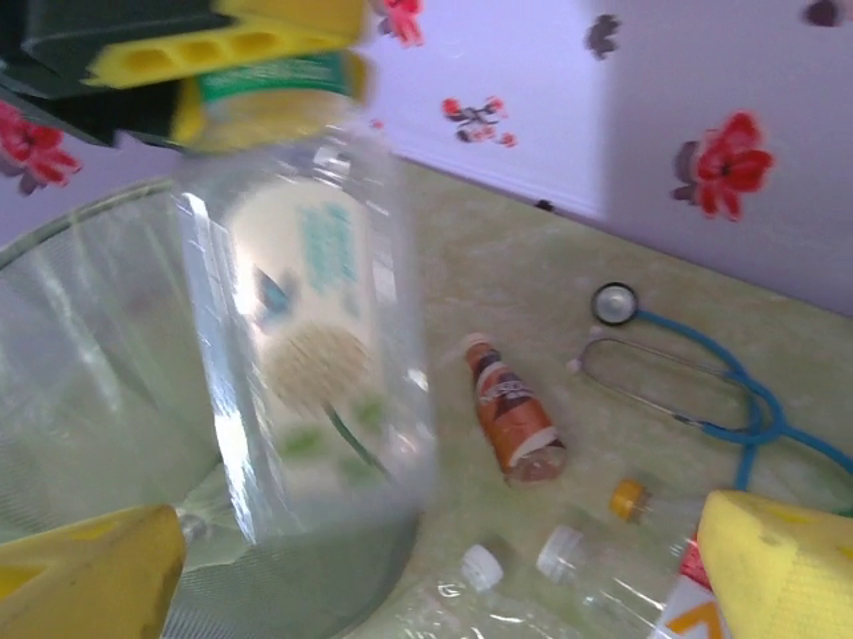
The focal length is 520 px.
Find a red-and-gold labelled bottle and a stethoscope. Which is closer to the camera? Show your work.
Red-and-gold labelled bottle: pixel (516, 425), depth ~ 42.7 cm
Stethoscope: pixel (615, 300), depth ~ 53.7 cm
Depths: 42.7 < 53.7
Closer to the camera: red-and-gold labelled bottle
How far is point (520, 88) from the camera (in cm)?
59.6
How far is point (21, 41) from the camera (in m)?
0.097
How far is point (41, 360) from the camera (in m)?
0.331
